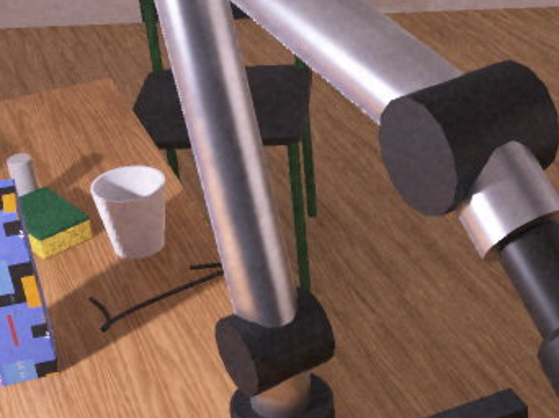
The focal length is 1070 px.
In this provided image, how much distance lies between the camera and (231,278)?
0.90 meters

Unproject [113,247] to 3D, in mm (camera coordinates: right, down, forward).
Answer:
(-193, 45, 1267)

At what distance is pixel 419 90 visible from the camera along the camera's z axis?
61.3 cm

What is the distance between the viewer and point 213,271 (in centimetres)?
121.9

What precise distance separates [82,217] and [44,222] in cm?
4.4

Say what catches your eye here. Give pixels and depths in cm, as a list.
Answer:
- cup (134, 217): 121.9 cm
- sponge (53, 222): 128.1 cm

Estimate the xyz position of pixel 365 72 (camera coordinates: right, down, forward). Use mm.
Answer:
(52, -82, 646)

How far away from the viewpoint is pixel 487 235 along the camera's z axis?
588 mm

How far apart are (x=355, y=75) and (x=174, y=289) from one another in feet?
1.91

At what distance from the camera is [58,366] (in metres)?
1.09

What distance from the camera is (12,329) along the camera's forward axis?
1.04 meters

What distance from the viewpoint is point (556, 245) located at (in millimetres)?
578

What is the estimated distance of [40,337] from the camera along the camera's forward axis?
1.06 meters
